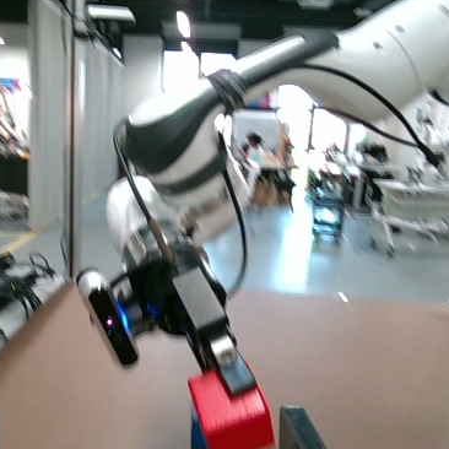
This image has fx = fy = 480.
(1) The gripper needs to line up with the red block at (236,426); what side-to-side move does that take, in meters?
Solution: Estimate: 0.067 m right.
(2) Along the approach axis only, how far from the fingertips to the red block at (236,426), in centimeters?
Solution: The red block at (236,426): 24.2 cm.
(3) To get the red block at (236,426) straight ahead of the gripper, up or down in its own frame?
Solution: It's down.
